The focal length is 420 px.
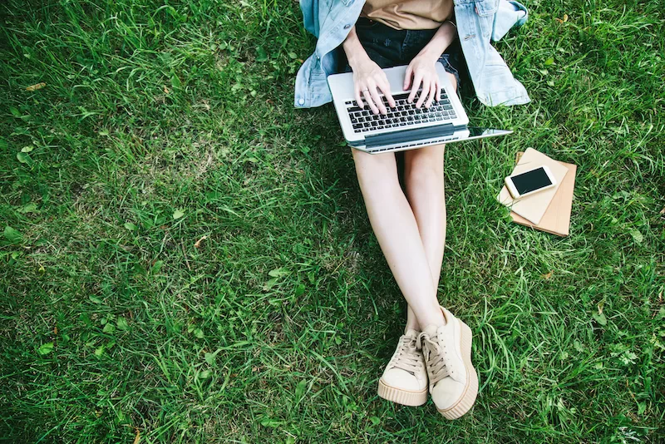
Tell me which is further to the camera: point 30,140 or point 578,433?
point 30,140

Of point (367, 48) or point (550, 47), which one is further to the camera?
point (550, 47)

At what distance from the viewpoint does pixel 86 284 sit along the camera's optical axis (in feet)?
7.62

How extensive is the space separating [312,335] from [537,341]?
1202 millimetres

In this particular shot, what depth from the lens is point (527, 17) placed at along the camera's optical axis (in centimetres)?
275

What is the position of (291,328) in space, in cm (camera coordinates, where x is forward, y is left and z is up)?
(227, 22, -57)

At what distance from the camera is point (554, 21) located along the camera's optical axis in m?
2.79

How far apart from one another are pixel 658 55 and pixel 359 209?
2.24 metres

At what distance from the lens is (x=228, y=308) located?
7.50 feet

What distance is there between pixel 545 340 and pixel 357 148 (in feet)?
4.74

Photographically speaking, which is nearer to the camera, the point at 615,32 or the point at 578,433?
the point at 578,433

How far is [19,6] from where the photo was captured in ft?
8.93

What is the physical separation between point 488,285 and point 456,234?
336mm

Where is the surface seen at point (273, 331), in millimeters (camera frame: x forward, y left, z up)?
(2275, 322, -593)

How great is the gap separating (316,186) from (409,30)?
38.8 inches

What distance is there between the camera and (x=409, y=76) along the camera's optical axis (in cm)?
211

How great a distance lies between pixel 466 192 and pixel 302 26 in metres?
1.50

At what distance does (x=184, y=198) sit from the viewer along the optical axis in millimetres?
2459

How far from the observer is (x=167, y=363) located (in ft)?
7.16

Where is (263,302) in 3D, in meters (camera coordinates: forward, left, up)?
(2.29, 0.38, -0.44)

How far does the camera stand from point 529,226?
2.47 m
